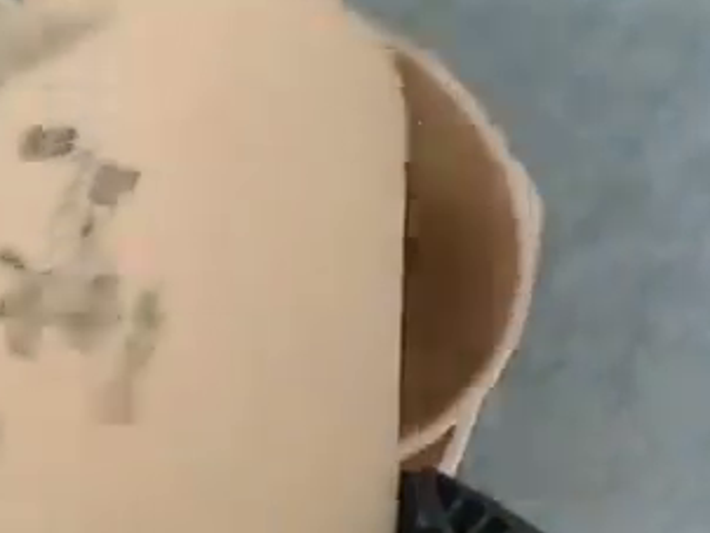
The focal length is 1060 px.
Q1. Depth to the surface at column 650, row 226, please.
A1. Approximately 371 millimeters.

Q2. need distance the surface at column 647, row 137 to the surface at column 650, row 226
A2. Approximately 33 millimeters.

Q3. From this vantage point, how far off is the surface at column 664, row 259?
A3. Approximately 370 millimeters.

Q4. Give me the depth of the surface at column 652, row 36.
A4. Approximately 388 millimeters.

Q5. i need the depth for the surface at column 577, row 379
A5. Approximately 353 millimeters.

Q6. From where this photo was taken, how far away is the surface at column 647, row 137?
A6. Approximately 379 millimeters.

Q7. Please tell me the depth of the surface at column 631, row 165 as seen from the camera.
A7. Approximately 375 millimeters.

